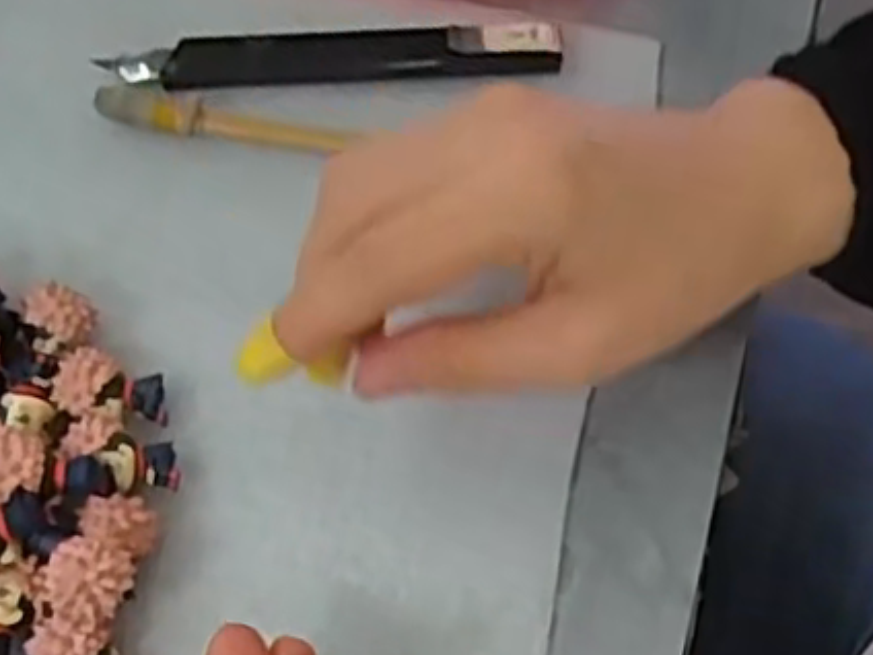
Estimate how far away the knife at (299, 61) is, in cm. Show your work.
Edges: (99, 67), (564, 46)
True size parallel to the image plane ~ 14.2 cm
Size in the image = sqrt((564 - 99)**2 + (67 - 46)**2) = 465 px
Focal length ~ 1210 px
Distance from the camera = focal length * true size / size in the image = 1210 * 14.2 / 465 = 37.0 cm
